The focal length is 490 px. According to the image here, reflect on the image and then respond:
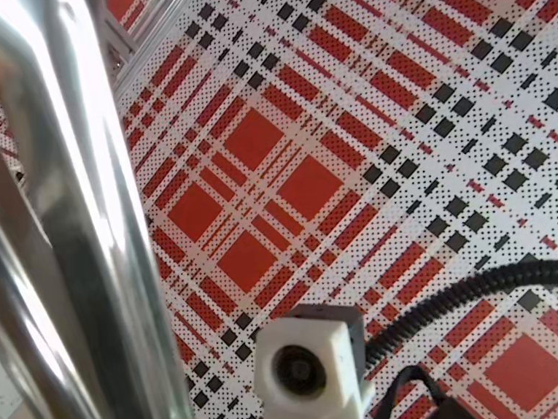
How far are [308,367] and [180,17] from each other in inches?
30.04

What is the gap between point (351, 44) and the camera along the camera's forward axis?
81.3cm

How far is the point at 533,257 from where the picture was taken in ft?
2.47

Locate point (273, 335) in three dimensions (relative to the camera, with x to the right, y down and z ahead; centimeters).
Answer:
(-0.3, 4.6, 19.5)

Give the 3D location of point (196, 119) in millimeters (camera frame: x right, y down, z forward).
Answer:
(-140, -137, 820)

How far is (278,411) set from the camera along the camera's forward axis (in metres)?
0.20

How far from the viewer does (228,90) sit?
821mm

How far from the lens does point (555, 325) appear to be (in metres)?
0.74

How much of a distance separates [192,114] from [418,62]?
33.2cm

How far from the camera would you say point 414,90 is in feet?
2.61

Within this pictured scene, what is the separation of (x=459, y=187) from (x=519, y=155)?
0.256 ft

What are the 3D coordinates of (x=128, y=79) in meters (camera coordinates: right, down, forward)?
(-0.258, -0.207, 0.828)

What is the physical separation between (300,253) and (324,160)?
5.30 inches

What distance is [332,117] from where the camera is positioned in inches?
31.50

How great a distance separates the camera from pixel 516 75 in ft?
2.58

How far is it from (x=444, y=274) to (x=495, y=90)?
24.0cm

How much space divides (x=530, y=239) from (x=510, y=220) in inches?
1.27

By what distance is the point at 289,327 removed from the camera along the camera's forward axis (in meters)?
0.19
